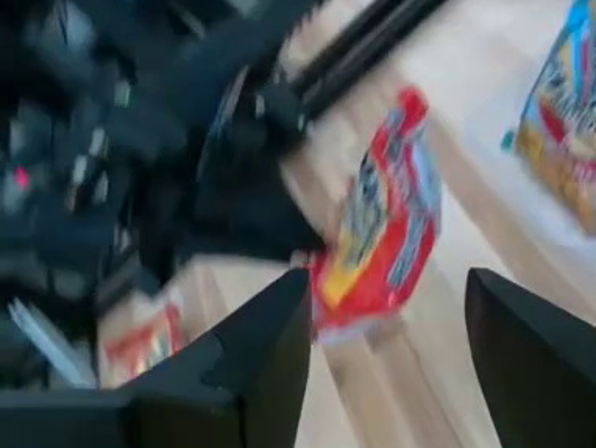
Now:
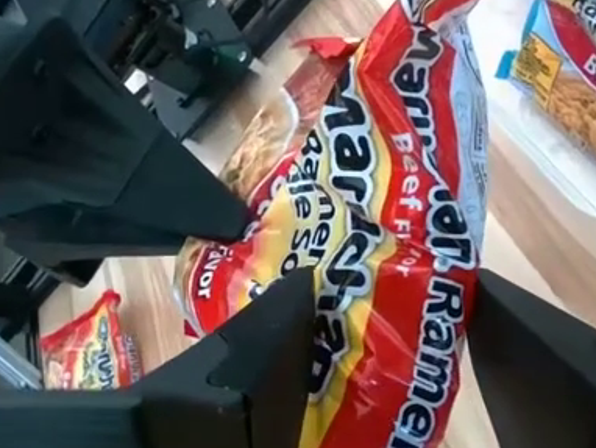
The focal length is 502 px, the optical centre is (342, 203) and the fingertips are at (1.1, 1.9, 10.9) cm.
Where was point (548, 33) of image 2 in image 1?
[537, 120]
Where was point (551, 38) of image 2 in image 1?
[539, 123]
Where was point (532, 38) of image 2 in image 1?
[526, 123]
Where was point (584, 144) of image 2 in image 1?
[560, 197]
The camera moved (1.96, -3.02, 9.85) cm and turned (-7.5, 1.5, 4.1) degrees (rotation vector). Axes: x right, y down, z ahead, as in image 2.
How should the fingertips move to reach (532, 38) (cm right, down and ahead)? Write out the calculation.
In image 1: (526, 123)
Lens distortion: small
Without the rotation = (526, 123) rotated by (7.5, -1.5, -4.1) degrees = (508, 42)
Disparity in x = 508 - 532 = -24 px
Pixels from centre = 508 - 342 = 166 px
Depth = (focal length × move right - pixels from centre × move ahead) / disparity = (502 × 1.96 - 166 × 9.85) / (-24) = (983.92 - 1635.1) / (-24) = -651.18 / (-24) = 27.1 cm
Right of the camera = (x - centre x) × depth / focal length = (532 - 342) × 27.1 / 502 = 10.3 cm
Down from the camera = (y - centre y) × depth / focal length = (38 - 203) × 27.1 / 502 = -8.9 cm
From the fingertips = (right, down, depth) - fingertips = (10.3, -8.9, 27.1) - (1.1, 1.9, 10.9) = (9.2, -10.8, 16.2) cm
Between the fingers? no
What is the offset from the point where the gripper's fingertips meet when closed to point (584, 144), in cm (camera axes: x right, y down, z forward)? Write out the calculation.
In image 1: (560, 197)
Lens distortion: small
Without the rotation = (560, 197) rotated by (7.5, -1.5, -4.1) degrees = (544, 116)
Disparity in x = 544 - 584 = -40 px
Pixels from centre = 544 - 342 = 202 px
Depth = (focal length × move right - pixels from centre × move ahead) / disparity = (502 × 1.96 - 202 × 9.85) / (-40) = (983.92 - 1989.7) / (-40) = -1005.78 / (-40) = 25.1 cm
Right of the camera = (x - centre x) × depth / focal length = (584 - 342) × 25.1 / 502 = 12.1 cm
Down from the camera = (y - centre y) × depth / focal length = (144 - 203) × 25.1 / 502 = -3.0 cm
From the fingertips = (right, down, depth) - fingertips = (12.1, -3.0, 25.1) - (1.1, 1.9, 10.9) = (11.0, -4.9, 14.2) cm
Between the fingers? no
